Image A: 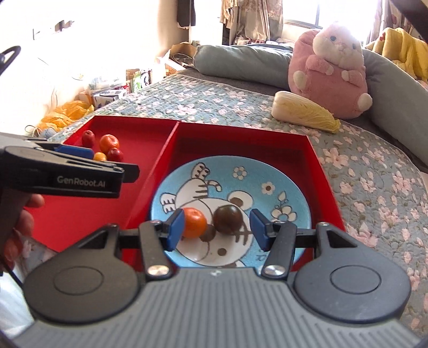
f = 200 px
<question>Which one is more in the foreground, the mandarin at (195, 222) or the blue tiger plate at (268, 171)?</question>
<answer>the mandarin</answer>
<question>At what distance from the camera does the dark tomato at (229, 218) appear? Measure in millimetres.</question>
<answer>227 millimeters</answer>
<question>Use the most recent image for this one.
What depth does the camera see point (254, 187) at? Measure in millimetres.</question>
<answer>304 millimeters</answer>
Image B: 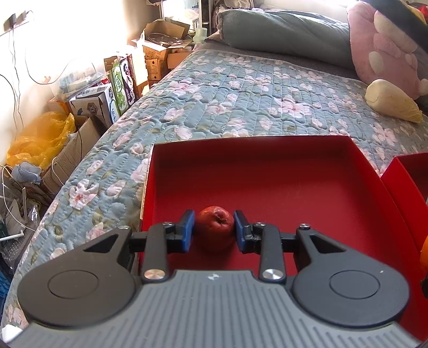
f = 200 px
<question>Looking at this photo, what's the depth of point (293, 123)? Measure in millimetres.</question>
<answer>283 millimeters</answer>
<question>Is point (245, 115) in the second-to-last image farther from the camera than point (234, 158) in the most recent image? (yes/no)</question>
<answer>yes</answer>
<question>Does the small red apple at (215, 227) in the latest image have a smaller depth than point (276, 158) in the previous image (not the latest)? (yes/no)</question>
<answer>yes</answer>
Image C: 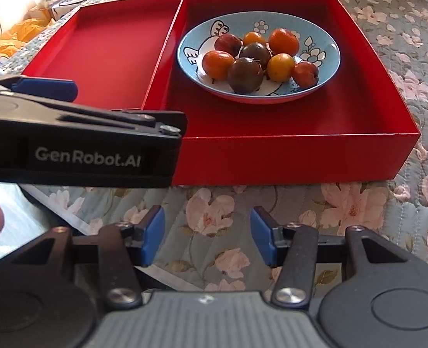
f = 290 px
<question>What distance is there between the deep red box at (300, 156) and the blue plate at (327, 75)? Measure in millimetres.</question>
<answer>133 millimeters</answer>
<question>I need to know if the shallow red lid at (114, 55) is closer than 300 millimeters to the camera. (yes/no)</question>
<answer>no</answer>
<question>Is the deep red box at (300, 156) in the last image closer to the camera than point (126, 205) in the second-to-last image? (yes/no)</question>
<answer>no</answer>
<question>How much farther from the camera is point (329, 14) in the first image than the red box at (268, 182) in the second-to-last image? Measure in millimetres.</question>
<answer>1287 millimeters</answer>
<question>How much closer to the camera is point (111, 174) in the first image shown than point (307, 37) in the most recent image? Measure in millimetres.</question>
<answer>217 millimeters</answer>
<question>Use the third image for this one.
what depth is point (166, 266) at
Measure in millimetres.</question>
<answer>233 millimeters</answer>
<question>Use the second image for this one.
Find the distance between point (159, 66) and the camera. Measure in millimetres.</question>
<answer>1550 millimeters</answer>
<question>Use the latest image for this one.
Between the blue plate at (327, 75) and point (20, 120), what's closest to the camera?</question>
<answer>point (20, 120)</answer>
